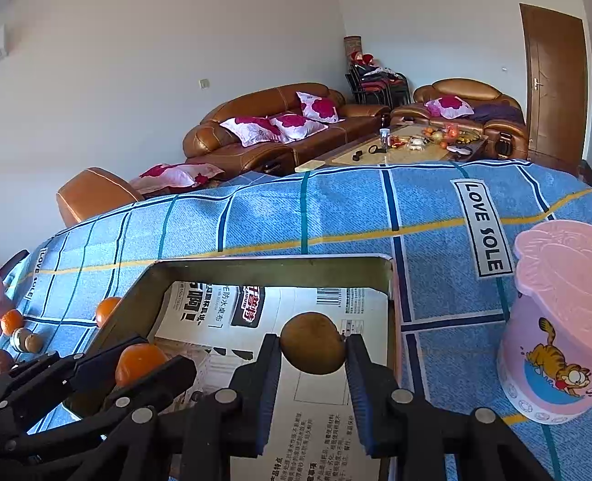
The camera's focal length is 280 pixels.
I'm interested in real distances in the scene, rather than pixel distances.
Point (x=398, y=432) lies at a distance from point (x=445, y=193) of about 21.1 centimetres.
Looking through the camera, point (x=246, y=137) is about 209.3 centimetres away.
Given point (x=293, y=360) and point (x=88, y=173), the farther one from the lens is point (x=88, y=173).
